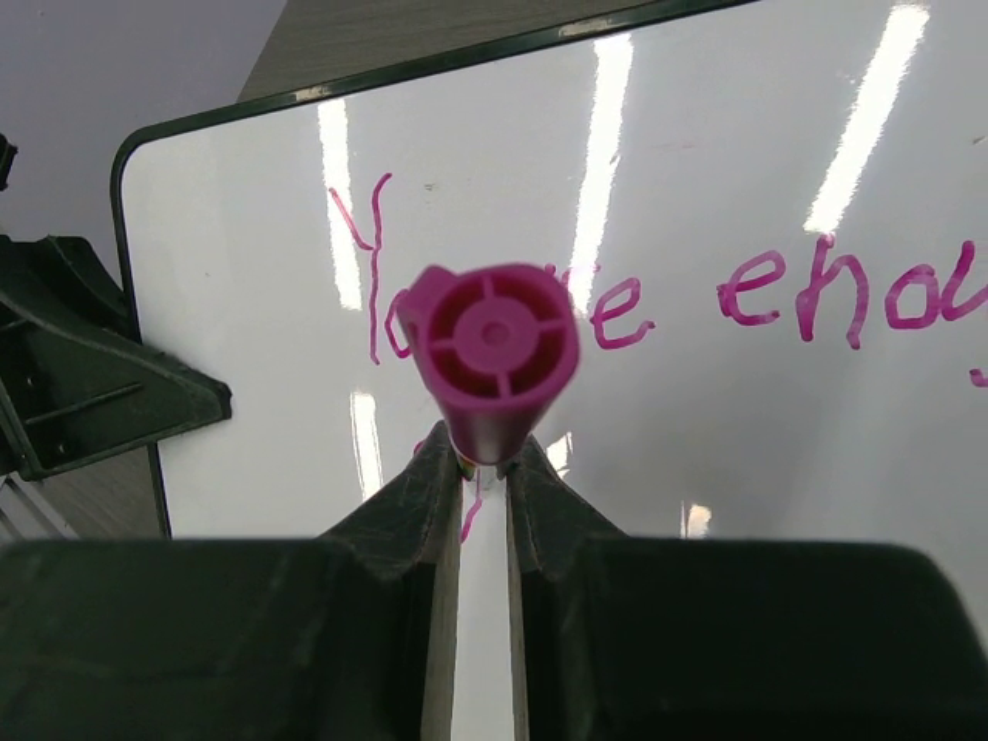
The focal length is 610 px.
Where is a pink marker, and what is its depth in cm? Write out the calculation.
Location: (491, 331)
Edges: (424, 380), (575, 321)
Apparent size = √((575 − 424)² + (380 − 321)²) = 162 px
Physical size ≈ 2.0 cm
Depth = focal length × physical size ÷ apparent size = 610 × 2.0 ÷ 162 = 7.5 cm
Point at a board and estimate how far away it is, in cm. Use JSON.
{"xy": [752, 181], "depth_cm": 15.8}
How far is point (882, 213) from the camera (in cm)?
14.8
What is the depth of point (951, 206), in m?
0.143
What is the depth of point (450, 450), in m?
0.124
